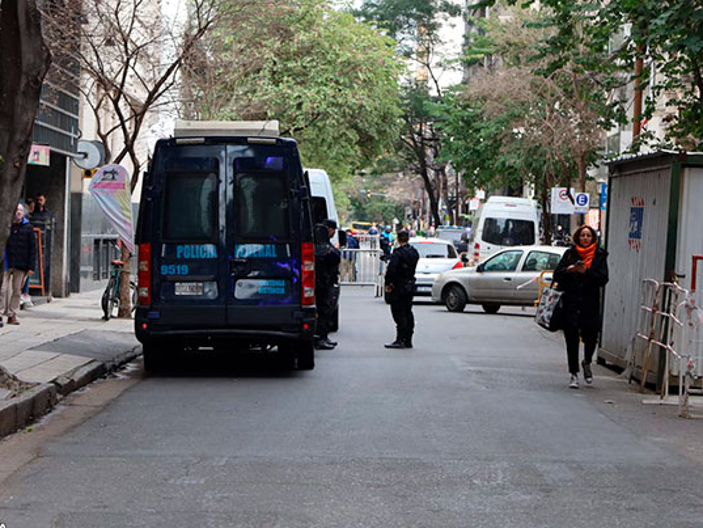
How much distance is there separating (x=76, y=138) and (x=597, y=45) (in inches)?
487

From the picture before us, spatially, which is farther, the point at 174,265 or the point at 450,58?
the point at 450,58

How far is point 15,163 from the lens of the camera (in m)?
11.8

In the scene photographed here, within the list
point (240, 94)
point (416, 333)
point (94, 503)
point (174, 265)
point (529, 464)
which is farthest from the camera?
point (240, 94)

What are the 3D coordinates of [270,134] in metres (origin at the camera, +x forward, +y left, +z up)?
(16.65, 1.06, 1.70)

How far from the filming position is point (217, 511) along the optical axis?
288 inches

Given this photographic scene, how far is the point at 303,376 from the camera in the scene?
14.8 metres

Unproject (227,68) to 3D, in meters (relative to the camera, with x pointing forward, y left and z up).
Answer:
(30.78, 3.01, 4.73)

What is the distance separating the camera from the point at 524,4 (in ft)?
63.4

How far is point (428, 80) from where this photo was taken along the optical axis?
6792cm

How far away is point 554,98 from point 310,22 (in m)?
8.85

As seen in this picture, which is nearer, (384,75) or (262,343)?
(262,343)

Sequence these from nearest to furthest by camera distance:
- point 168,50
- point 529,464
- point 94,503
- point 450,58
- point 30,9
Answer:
1. point 94,503
2. point 529,464
3. point 30,9
4. point 168,50
5. point 450,58

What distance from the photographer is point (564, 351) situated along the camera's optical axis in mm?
19743

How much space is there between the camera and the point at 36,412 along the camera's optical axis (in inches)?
446

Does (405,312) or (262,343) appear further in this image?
(405,312)

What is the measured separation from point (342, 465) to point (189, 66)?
1649 centimetres

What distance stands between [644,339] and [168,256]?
221 inches

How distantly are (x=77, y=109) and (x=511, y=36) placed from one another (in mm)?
20791

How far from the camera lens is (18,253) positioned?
64.9 ft

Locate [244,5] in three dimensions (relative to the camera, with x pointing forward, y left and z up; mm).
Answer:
(24264, 2051, 4929)

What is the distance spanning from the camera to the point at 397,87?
4765 centimetres

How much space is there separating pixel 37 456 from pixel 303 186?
619 centimetres
